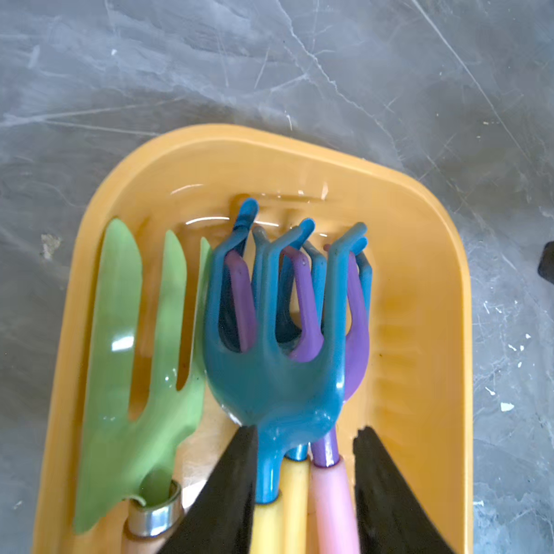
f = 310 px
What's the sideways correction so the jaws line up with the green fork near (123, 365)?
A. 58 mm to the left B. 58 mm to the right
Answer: A
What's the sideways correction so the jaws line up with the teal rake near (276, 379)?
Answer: 9 mm to the left
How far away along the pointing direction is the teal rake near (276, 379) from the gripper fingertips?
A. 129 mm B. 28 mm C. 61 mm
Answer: B
